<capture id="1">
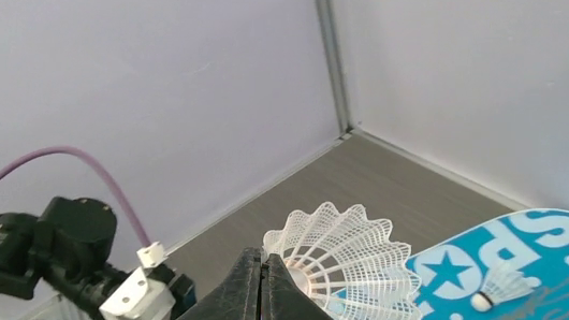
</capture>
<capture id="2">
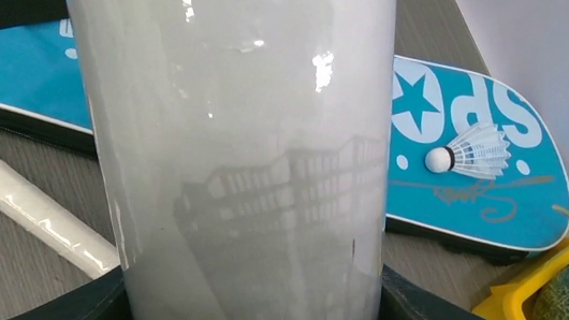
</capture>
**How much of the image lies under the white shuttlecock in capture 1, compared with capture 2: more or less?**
Less.

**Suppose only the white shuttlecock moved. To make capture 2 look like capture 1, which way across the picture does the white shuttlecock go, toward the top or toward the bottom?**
Toward the bottom.

